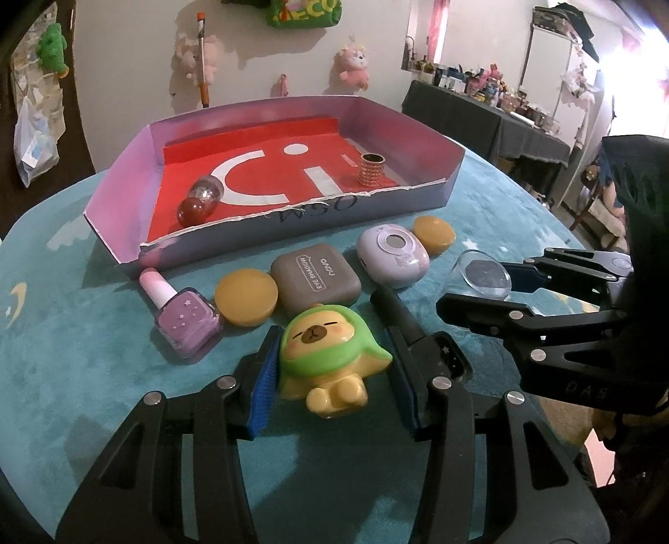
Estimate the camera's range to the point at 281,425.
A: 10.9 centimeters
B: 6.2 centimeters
A
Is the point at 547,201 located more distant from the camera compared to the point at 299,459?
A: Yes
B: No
A
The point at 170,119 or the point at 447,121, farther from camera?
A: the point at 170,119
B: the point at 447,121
B
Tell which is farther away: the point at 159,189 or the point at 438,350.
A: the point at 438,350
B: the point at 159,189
B
